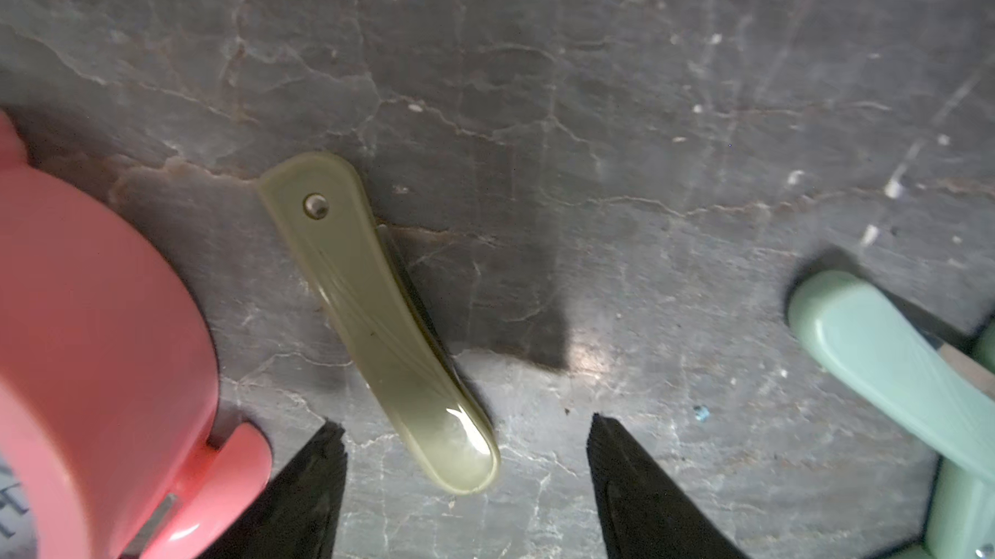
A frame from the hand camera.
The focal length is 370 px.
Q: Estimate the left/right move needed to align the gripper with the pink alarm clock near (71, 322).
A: 0.078 m to the left
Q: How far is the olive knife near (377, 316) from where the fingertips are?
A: 0.040 m
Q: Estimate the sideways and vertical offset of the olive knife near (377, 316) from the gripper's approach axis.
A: 0.023 m to the left / 0.030 m up
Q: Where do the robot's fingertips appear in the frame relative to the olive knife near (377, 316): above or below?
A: below
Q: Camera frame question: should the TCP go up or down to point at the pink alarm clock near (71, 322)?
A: up
